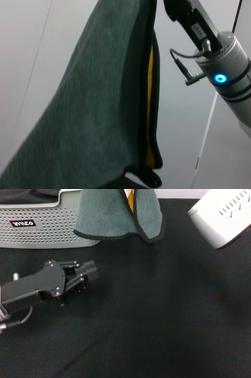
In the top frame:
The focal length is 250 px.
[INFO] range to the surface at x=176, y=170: 0.840 m
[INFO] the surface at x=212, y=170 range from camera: 0.825 m
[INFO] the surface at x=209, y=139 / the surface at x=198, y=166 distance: 0.096 m
